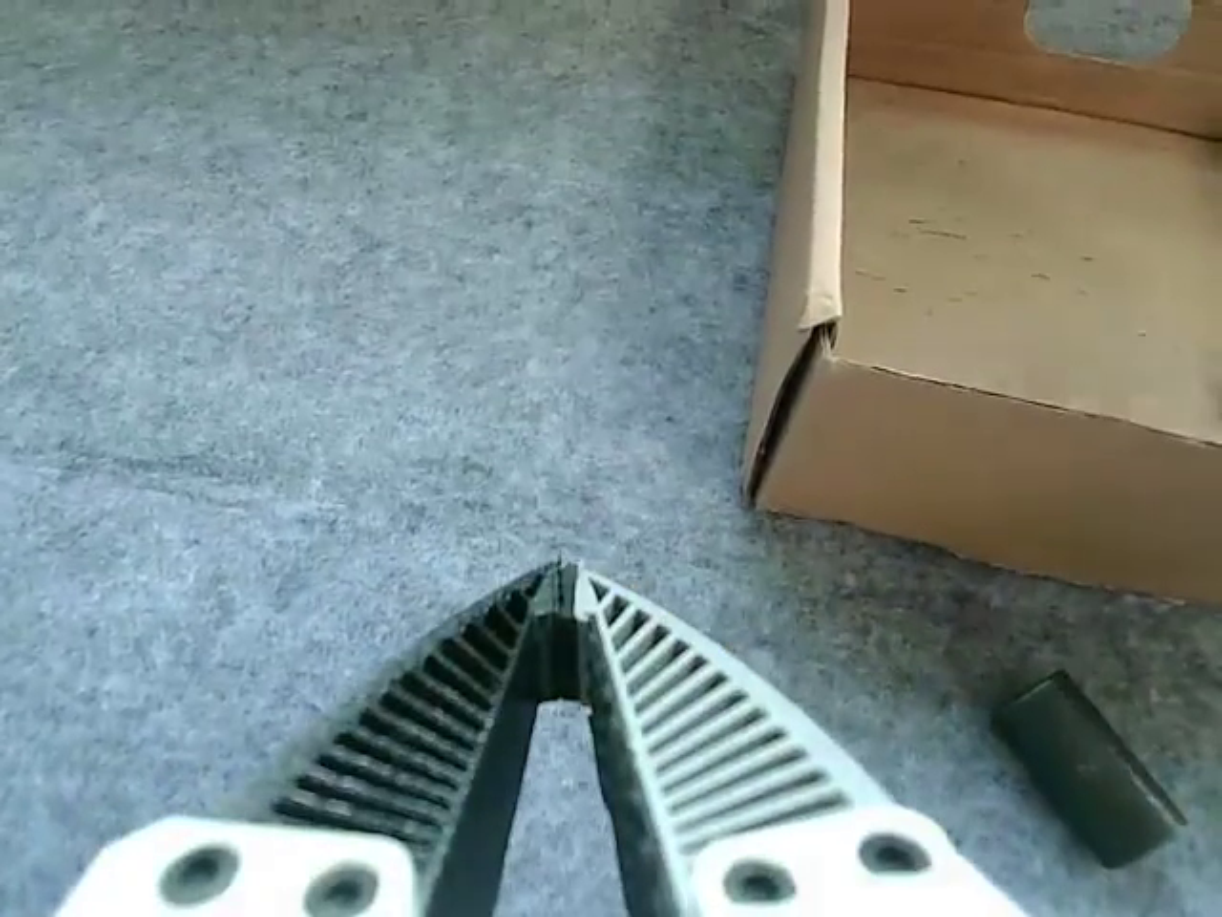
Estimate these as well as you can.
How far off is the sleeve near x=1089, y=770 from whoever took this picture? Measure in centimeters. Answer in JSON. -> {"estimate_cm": 15.8}
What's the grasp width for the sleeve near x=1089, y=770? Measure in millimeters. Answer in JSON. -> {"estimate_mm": 18}
